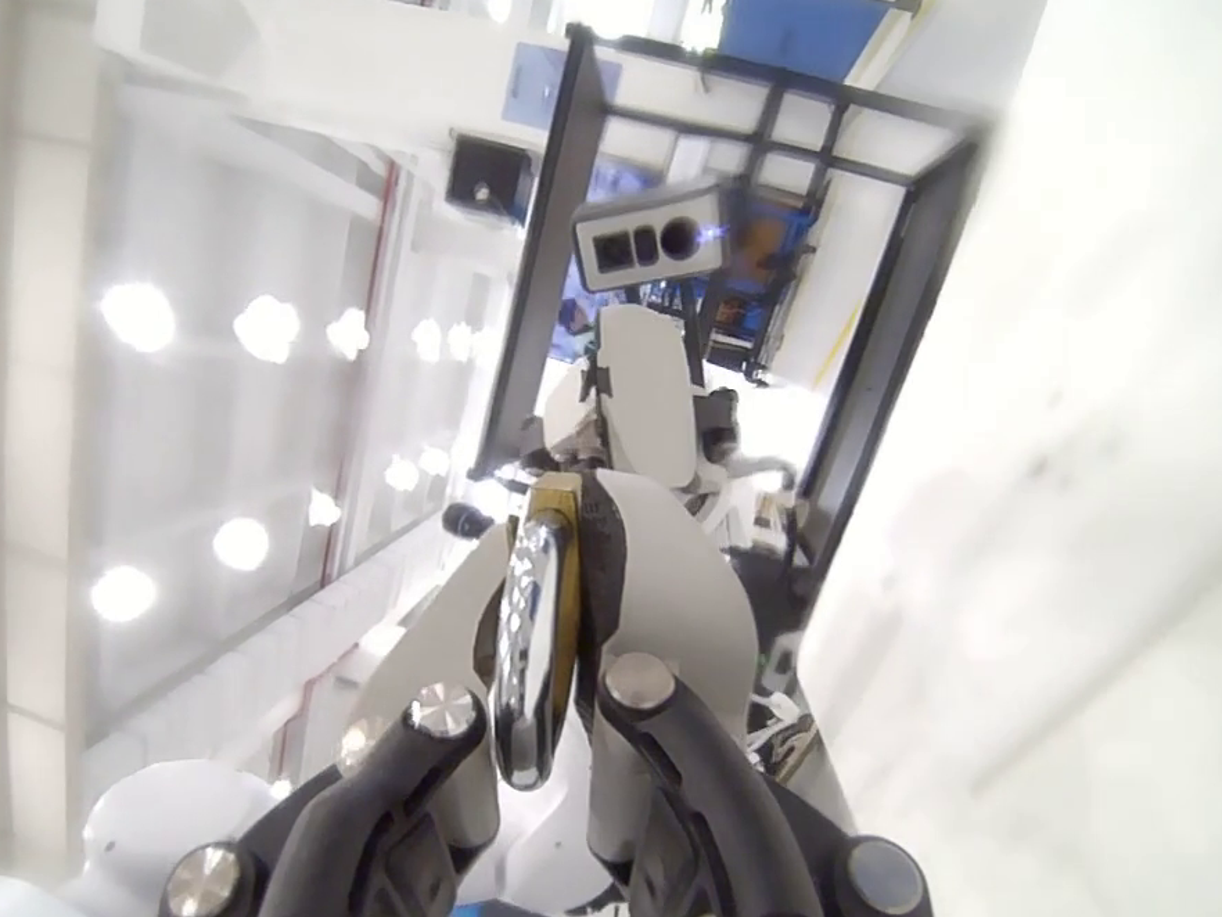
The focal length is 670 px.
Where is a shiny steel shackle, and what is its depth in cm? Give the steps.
Position in the image: (534, 628)
Opposite edges: (498, 626), (577, 635)
Size in the image = √((577 − 498)² + (635 − 626)²) = 80 px
Real size ≈ 1.3 cm
Distance from the camera = focal length × real size ÷ size in the image = 670 × 1.3 ÷ 80 = 10.9 cm
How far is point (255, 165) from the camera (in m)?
4.013
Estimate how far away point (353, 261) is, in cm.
507.2
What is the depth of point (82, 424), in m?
3.346
